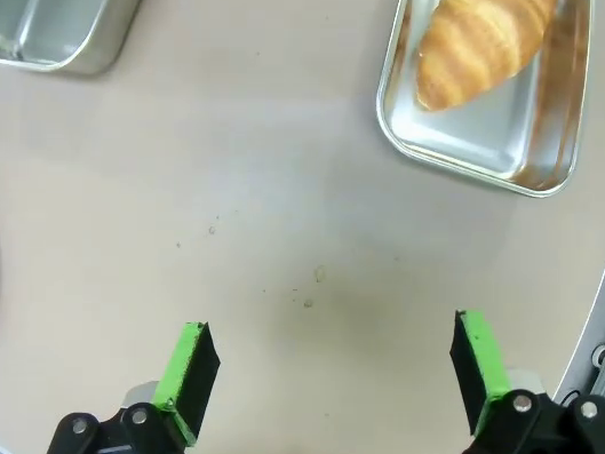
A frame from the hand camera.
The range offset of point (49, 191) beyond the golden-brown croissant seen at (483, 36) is 6 cm.
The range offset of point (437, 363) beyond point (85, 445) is 19 cm.
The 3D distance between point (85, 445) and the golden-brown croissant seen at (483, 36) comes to 26 cm.
